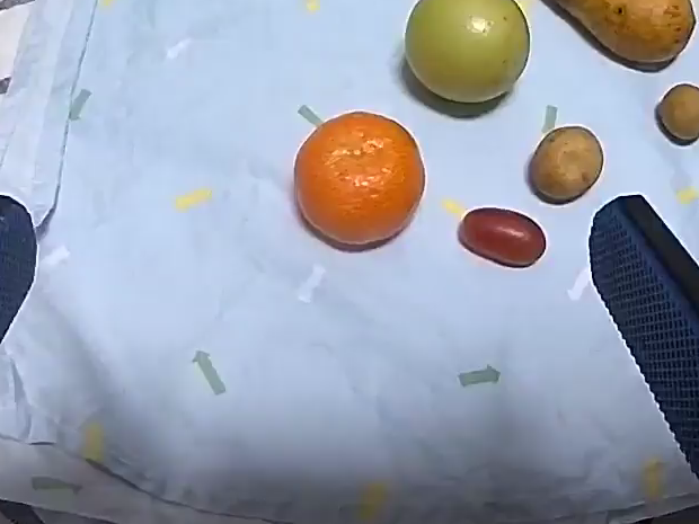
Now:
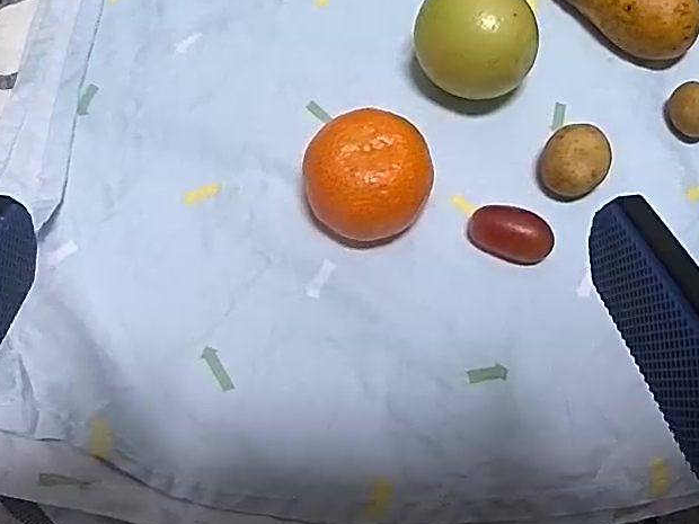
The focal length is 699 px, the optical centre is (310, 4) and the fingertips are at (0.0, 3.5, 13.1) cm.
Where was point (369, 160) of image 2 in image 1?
[359, 164]
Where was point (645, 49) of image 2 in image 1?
[636, 51]
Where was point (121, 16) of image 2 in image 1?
[112, 22]
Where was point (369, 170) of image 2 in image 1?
[359, 174]
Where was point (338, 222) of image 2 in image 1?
[330, 226]
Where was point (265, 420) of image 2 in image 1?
[258, 424]
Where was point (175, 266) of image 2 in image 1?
[167, 270]
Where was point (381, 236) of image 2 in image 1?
[373, 239]
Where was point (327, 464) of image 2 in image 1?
[321, 468]
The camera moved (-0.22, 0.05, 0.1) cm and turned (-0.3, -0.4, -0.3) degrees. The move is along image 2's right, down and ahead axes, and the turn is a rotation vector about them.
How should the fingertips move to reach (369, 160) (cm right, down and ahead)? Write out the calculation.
Same point in image 1: (359, 164)
Lens distortion: small
Without the rotation = (359, 164) rotated by (0.3, 0.4, 0.3) degrees = (363, 161)
Parallax in x = 363 - 369 = -6 px, too small to triangulate
Depth ≈ 22.1 cm
Right of the camera ≈ 1.9 cm
Down from the camera ≈ 5.1 cm
From the fingertips = (right, down, depth) - fingertips = (1.9, 5.1, 22.1) - (0.0, 3.5, 13.1) = (1.9, 1.6, 9.0) cm
Between the fingers? no
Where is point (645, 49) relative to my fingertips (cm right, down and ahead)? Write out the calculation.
Same point in image 1: (636, 51)
Lens distortion: too large to triangulate
Depth ≈ 26.6 cm
Right of the camera ≈ 13.9 cm
Down from the camera ≈ 1.9 cm
From the fingertips = (right, down, depth) - fingertips = (13.9, 1.9, 26.6) - (0.0, 3.5, 13.1) = (13.9, -1.6, 13.5) cm
Between the fingers? no
